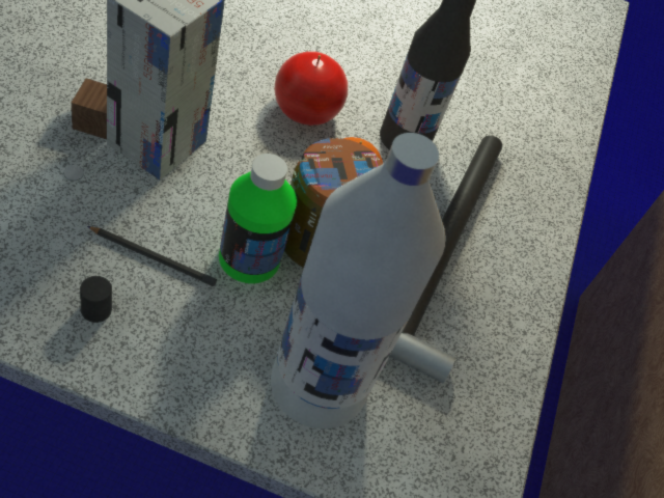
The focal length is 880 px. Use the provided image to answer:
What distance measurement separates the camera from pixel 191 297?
2.666 feet

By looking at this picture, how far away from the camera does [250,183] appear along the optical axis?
0.754 metres

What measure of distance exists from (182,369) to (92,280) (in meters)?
0.109

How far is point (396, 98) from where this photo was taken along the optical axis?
930mm

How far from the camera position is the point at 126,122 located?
33.64 inches

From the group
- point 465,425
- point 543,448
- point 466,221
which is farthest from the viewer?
point 543,448

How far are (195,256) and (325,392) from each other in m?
0.211

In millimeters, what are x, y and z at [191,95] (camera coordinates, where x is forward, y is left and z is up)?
(835, 133, 145)

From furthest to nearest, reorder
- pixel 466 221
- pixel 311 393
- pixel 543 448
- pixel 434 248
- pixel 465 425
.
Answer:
pixel 543 448 > pixel 466 221 > pixel 465 425 > pixel 311 393 > pixel 434 248

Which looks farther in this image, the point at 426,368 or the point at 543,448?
the point at 543,448

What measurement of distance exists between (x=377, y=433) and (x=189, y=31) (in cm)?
38.5

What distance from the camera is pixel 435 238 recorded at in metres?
0.585

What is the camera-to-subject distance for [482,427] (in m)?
0.795

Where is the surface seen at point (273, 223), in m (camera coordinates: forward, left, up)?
(0.763, 0.051, 0.022)

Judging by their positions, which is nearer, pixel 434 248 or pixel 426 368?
pixel 434 248

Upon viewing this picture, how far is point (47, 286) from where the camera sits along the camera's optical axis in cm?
78.8

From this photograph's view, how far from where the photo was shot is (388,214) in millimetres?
559

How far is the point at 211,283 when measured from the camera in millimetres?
819

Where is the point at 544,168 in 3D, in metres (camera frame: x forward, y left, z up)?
(1.009, -0.243, 0.092)

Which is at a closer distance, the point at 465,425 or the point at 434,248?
the point at 434,248

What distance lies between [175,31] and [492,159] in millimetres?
391

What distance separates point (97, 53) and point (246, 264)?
0.335 m

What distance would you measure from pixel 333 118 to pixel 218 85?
0.134 meters
